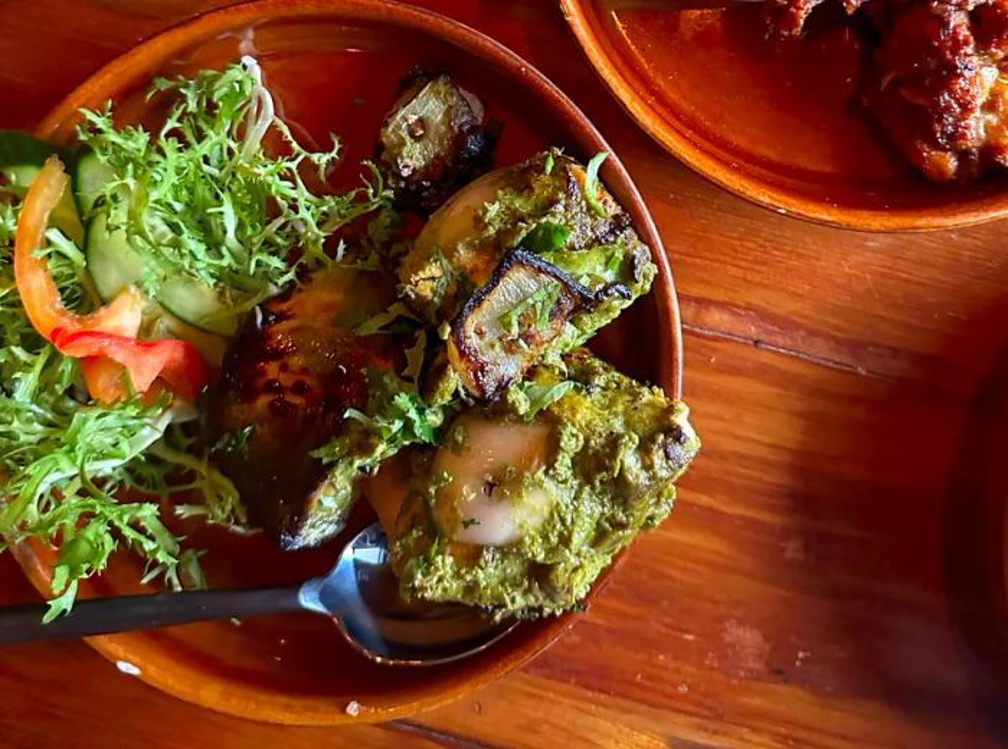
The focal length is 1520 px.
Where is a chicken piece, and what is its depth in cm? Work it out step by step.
Pixel: (534, 489)
Edge pixels: (393, 566), (684, 408)
Apparent size = √((684 - 393)² + (566 - 408)²) = 331 px
Physical size ≈ 9.6 cm
Distance = focal length · physical size / apparent size = 1520 · 9.6 / 331 = 44.1 cm
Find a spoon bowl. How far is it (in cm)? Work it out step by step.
Pixel: (395, 615)
Edge pixels: (308, 581), (481, 650)
Apparent size = √((481 - 308)² + (650 - 581)²) = 186 px
Physical size ≈ 5.9 cm
Distance = focal length · physical size / apparent size = 1520 · 5.9 / 186 = 48.2 cm
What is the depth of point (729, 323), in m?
0.514
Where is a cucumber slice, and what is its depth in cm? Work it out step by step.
Pixel: (130, 262)
Edge pixels: (75, 192), (229, 334)
Apparent size = √((229 - 75)² + (334 - 192)²) = 209 px
Physical size ≈ 6.4 cm
Distance = focal length · physical size / apparent size = 1520 · 6.4 / 209 = 46.5 cm
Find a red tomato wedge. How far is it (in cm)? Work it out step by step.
Pixel: (98, 326)
Edge pixels: (18, 219), (185, 398)
Apparent size = √((185 - 18)² + (398 - 219)²) = 245 px
Physical size ≈ 7.3 cm
Distance = focal length · physical size / apparent size = 1520 · 7.3 / 245 = 45.3 cm
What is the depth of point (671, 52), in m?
0.508
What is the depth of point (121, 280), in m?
0.463
